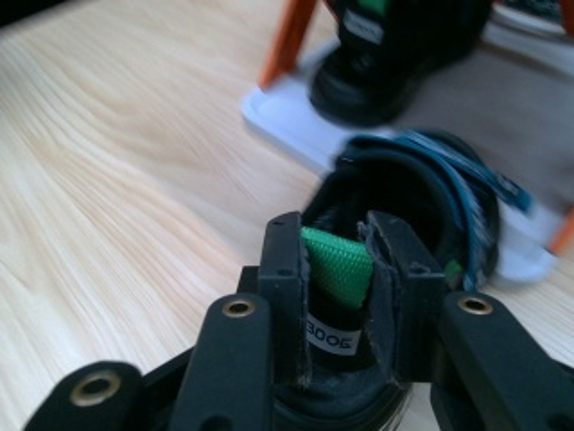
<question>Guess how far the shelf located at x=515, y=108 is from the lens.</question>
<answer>Approximately 285 mm.</answer>
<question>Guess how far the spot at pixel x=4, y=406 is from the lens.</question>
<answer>Approximately 201 mm.</answer>
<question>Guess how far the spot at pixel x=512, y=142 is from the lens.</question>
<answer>Approximately 264 mm.</answer>
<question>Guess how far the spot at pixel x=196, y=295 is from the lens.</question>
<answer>Approximately 228 mm.</answer>
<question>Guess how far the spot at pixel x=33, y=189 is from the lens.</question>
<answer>Approximately 289 mm.</answer>
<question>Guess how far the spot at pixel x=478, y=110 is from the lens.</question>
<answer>Approximately 287 mm.</answer>
